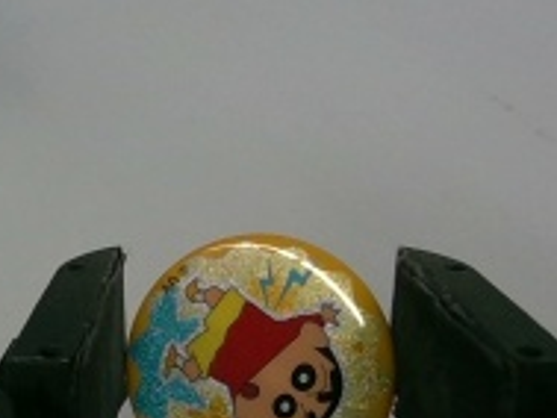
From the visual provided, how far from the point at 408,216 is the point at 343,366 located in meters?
0.12

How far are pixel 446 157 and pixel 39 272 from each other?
136 mm

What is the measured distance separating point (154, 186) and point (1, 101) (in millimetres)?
78

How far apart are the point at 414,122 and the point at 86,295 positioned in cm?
17.5

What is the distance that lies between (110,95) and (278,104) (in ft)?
0.21

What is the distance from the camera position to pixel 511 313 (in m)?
0.08

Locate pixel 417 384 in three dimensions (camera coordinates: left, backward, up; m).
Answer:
(-0.018, -0.087, -0.024)

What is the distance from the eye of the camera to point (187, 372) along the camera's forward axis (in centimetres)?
8.5

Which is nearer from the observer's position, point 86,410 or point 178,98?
point 86,410

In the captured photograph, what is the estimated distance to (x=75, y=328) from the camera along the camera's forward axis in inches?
2.78

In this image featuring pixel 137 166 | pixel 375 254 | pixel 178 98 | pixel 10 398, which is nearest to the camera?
pixel 10 398

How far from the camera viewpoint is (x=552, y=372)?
6.9 cm

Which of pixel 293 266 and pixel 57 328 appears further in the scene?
pixel 293 266

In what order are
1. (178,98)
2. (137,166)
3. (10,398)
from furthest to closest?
(178,98) → (137,166) → (10,398)

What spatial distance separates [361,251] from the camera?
0.19m

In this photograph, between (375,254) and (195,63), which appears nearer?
(375,254)

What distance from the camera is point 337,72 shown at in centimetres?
25.3

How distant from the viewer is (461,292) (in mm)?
84

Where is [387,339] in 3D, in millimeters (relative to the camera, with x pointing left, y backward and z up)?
(-15, -91, -18)

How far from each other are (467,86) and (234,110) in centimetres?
8.6

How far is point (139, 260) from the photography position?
0.610 ft

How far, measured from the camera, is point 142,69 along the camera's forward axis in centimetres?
25.2

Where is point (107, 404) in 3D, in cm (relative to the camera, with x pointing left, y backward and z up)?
(2.2, -7.9, -2.5)
